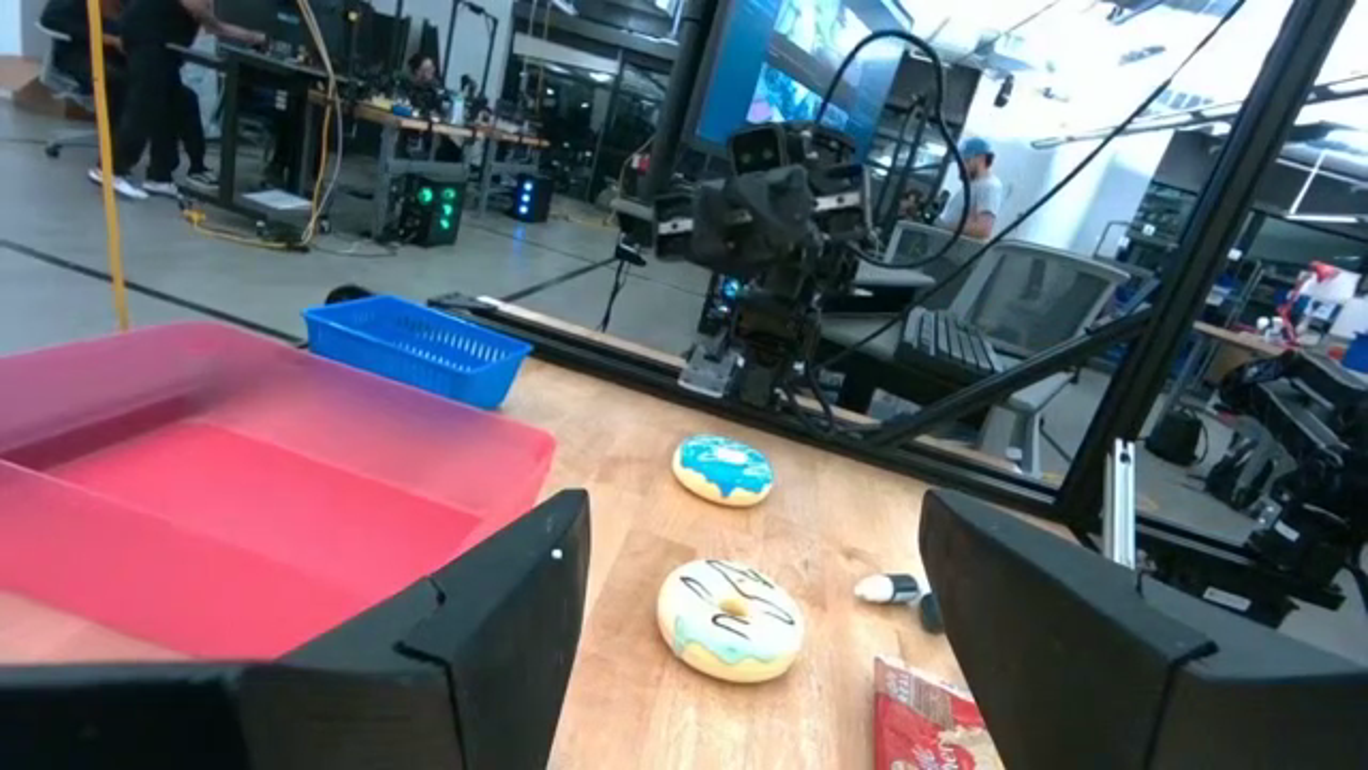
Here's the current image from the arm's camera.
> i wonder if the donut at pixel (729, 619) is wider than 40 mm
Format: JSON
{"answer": true}
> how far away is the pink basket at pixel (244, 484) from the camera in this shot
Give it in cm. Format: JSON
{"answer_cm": 40.3}
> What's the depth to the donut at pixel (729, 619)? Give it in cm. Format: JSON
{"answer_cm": 36.8}
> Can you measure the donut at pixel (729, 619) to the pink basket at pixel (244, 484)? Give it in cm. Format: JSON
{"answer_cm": 29.2}
